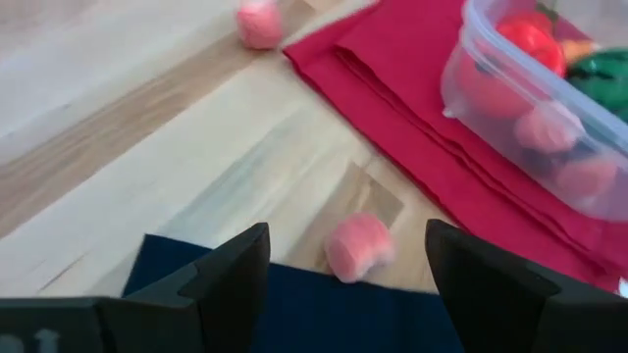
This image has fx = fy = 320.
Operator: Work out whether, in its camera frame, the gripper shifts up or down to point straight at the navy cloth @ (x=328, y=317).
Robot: Down
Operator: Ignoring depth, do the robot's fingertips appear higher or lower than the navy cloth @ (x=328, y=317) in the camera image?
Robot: Higher
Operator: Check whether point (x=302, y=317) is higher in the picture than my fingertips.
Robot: No
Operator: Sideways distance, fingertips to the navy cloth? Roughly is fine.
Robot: Left by 5 mm
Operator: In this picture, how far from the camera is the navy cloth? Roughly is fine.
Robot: Approximately 150 mm
